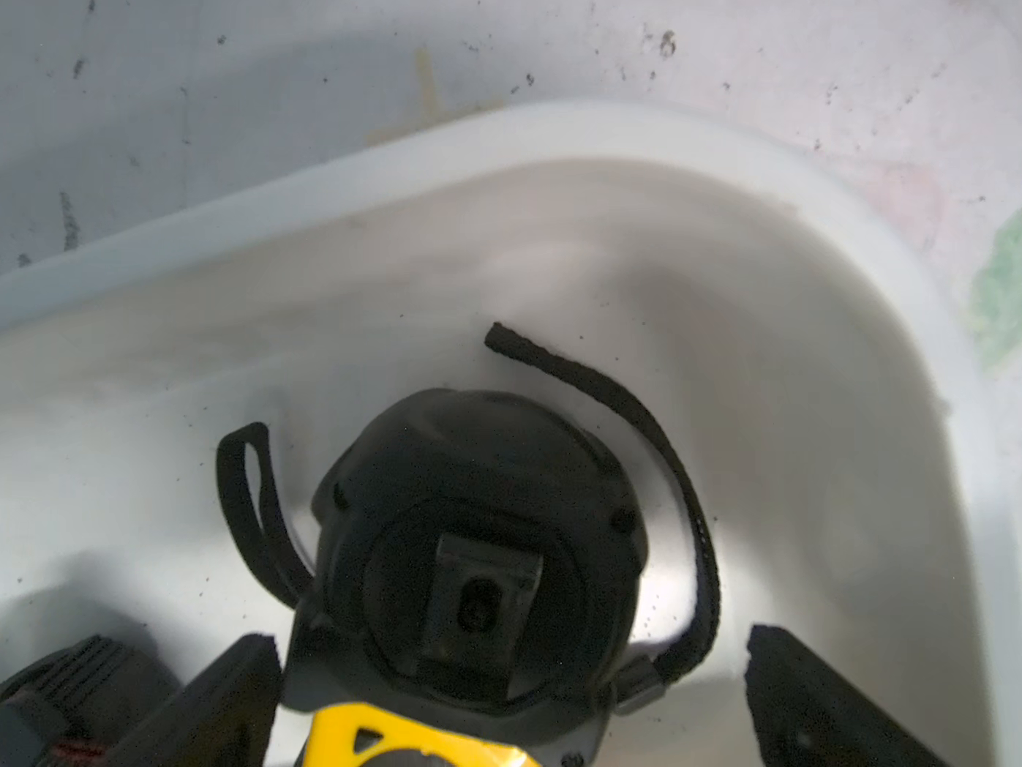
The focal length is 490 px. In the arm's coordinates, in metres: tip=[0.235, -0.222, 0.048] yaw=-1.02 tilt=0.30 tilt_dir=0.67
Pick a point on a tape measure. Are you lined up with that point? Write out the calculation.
Tape measure: at (472, 558)
Going straight down, the gripper lands at: (510, 638)
Error right in the image ≈ -0.006 m
Error up in the image ≈ 0.021 m
Image right, in the arm's axes = (cos(yaw), sin(yaw)) = (cos(-1.02), sin(-1.02)) = (0.523, -0.852)
Image up, in the arm's axes = (-sin(yaw), cos(yaw)) = (0.852, 0.523)
Move = error right × image right + error up × image up = -0.006 × (0.523, -0.852) + 0.021 × (0.852, 0.523) = (0.015, 0.016) m
New position = tip + move = (0.235, -0.222) + (0.015, 0.016) = (0.250, -0.206) m
Length of the move = √(0.015² + 0.016²) = 0.022 m
Lined up (within 0.02 m)? 0.022 ≥ 0.02, so no
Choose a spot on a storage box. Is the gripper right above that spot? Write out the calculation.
Storage box: at (889, 315)
Going straight down, the gripper lands at: (510, 638)
Error right in the image ≈ 0.044 m
Error up in the image ≈ 0.061 m
Image right, in the arm's axes = (cos(yaw), sin(yaw)) = (cos(-1.02), sin(-1.02)) = (0.523, -0.852)
Image up, in the arm's axes = (-sin(yaw), cos(yaw)) = (0.852, 0.523)
Move = error right × image right + error up × image up = 0.044 × (0.523, -0.852) + 0.061 × (0.852, 0.523) = (0.075, -0.006) m
New position = tip + move = (0.235, -0.222) + (0.075, -0.006) = (0.310, -0.228) m
Length of the move = √(0.075² + (-0.006)²) = 0.075 m
Lined up (within 0.02 m)? 0.075 ≥ 0.02, so no
